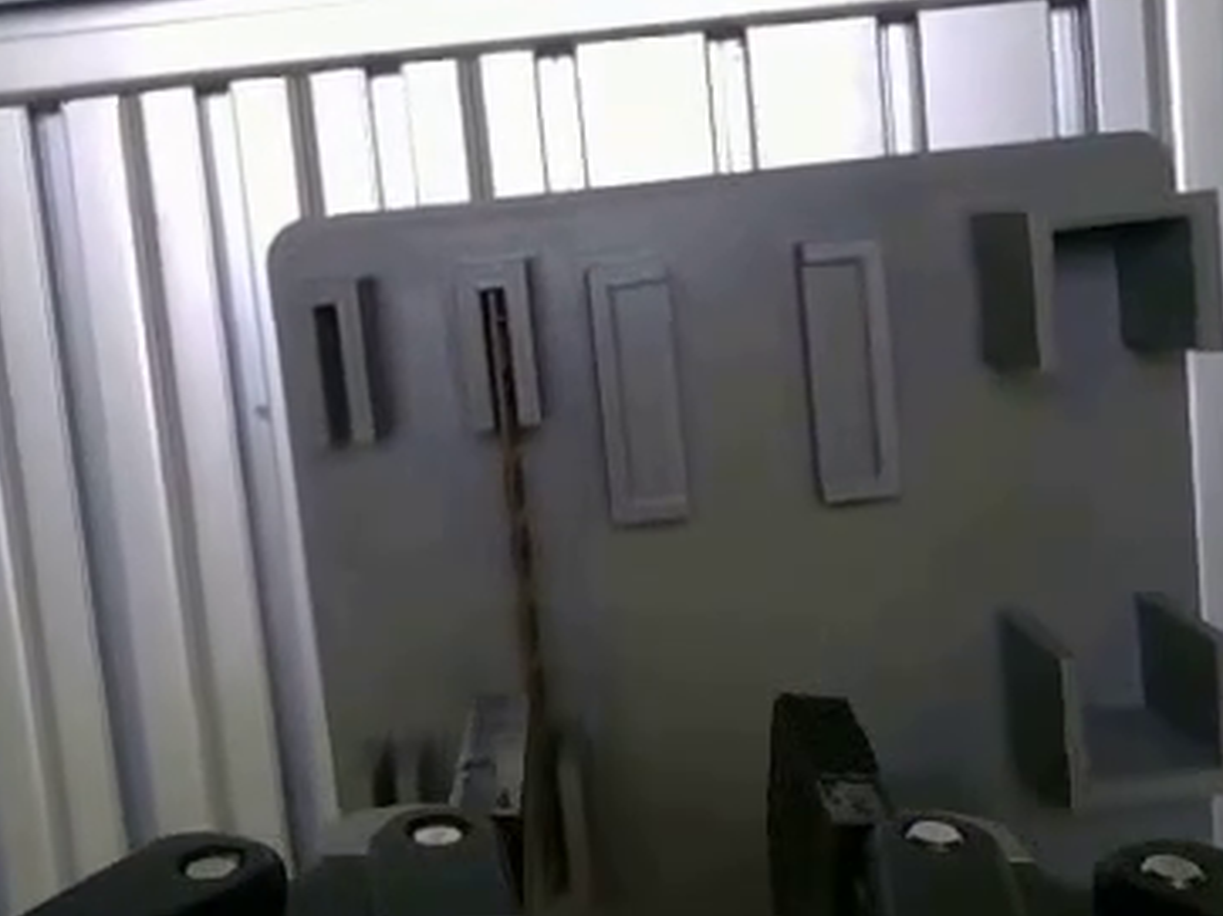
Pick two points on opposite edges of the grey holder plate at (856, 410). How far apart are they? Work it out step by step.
True span ≈ 20.5 cm
Opposite edges: (324, 667), (1194, 572)
Span in pixels = √((1194 − 324)² + (667 − 572)²) = 875 px
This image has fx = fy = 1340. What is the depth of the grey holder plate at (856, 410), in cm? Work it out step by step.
Depth = focal length × true span / span in pixels = 1340 × 20.5 / 875 = 31.4 cm
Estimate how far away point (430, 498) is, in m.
0.31
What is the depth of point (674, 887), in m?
0.32
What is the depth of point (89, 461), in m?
0.32
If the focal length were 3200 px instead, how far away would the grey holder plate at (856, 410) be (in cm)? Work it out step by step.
Depth = focal length × true span / span in pixels = 3200 × 20.5 / 875 = 75.0 cm
